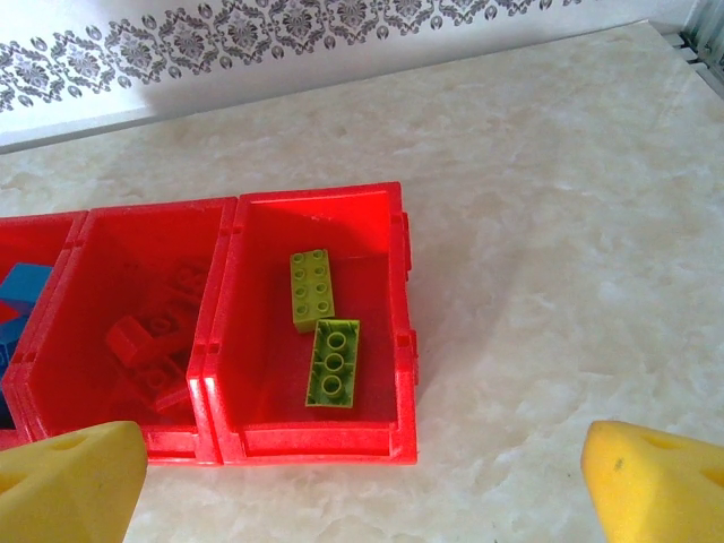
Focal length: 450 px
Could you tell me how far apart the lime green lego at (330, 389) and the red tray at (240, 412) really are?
Approx. 6.1 centimetres
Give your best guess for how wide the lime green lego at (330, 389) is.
Approx. 3.1 centimetres
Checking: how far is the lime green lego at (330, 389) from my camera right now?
Approx. 30.4 centimetres
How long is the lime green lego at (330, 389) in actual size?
Approx. 6.1 centimetres
